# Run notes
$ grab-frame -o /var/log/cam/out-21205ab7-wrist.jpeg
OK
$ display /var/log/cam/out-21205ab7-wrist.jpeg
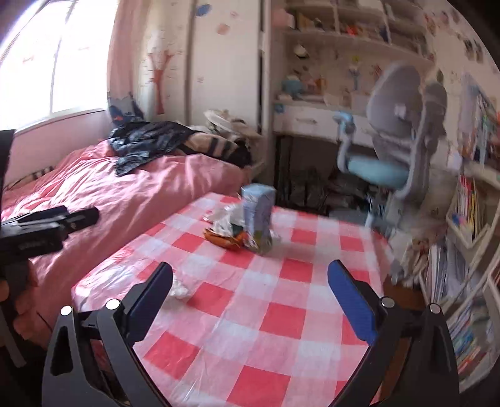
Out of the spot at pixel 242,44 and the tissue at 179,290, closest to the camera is the tissue at 179,290.
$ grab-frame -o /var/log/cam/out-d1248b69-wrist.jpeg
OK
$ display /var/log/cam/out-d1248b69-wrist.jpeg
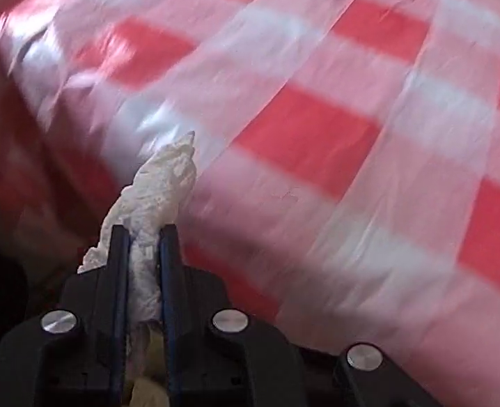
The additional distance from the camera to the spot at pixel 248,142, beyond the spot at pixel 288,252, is 0.028 m.
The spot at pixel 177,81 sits 0.214 m from the camera.
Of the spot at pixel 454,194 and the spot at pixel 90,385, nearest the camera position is the spot at pixel 90,385.
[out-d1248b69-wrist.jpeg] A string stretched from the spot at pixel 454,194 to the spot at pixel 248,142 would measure 0.099 m.
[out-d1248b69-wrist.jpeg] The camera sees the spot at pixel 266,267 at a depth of 0.169 m.
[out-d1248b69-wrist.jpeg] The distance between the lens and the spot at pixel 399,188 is 0.183 m.
